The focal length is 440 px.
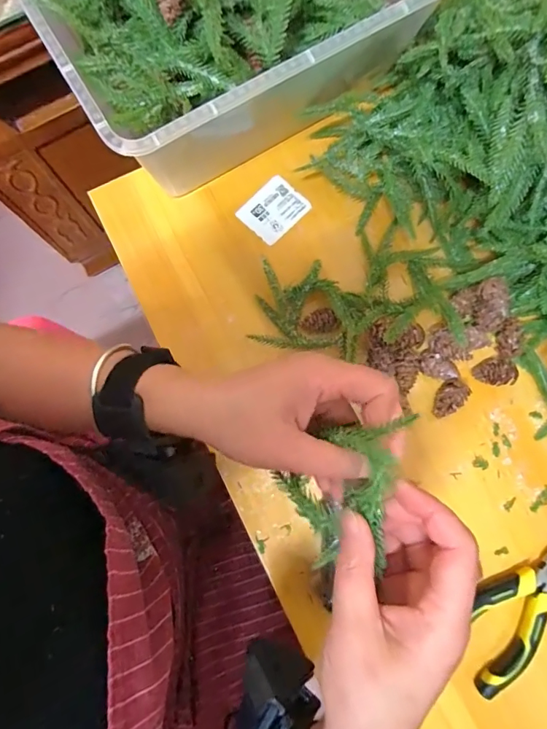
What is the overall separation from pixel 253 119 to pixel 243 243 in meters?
0.112

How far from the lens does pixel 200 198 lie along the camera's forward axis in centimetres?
43.6

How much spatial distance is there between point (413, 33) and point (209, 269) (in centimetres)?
26.2

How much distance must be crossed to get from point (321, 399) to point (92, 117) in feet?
0.777

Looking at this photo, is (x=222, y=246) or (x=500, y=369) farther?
(x=222, y=246)

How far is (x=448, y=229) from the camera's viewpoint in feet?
1.368

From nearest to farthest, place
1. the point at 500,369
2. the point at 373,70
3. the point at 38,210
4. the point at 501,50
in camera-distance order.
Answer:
the point at 501,50 → the point at 500,369 → the point at 373,70 → the point at 38,210

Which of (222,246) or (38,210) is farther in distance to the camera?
(38,210)

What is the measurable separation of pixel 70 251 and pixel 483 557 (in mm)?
823

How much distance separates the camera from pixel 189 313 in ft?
1.339

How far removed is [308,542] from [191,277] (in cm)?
25.9

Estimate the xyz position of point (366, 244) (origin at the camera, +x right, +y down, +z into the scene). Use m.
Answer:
(0.088, -0.113, 0.419)

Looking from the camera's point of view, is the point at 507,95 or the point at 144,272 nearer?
the point at 507,95

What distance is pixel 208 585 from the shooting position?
0.423 meters

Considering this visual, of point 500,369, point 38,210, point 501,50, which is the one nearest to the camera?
point 501,50

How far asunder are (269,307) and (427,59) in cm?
24.7

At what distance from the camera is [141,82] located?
306mm

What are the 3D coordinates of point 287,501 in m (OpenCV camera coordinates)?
(0.012, 0.117, 0.378)

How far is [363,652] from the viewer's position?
0.201m

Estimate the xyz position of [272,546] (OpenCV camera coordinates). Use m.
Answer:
(-0.001, 0.152, 0.371)

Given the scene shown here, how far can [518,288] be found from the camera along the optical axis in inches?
14.86

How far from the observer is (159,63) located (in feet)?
1.099

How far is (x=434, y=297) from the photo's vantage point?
387 millimetres
